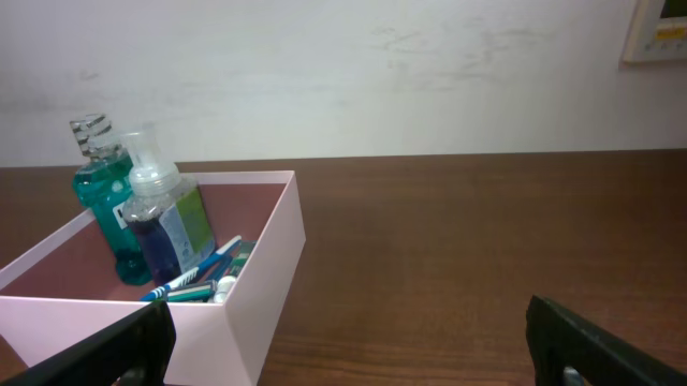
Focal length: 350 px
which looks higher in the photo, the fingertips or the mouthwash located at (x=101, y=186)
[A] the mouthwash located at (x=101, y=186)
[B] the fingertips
A
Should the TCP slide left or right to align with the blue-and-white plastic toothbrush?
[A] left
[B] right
A
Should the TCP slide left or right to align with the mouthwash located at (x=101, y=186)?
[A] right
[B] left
B
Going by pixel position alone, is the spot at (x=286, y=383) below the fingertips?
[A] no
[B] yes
B
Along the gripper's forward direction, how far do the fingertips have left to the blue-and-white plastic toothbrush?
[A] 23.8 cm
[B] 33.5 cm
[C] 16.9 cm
A
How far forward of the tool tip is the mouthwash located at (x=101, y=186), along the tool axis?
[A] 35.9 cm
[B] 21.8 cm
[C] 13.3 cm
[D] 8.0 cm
B
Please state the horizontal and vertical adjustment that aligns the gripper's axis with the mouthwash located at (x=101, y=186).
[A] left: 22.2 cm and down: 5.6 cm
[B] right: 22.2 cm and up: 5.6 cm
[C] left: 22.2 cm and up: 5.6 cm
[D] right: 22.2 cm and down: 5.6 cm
A
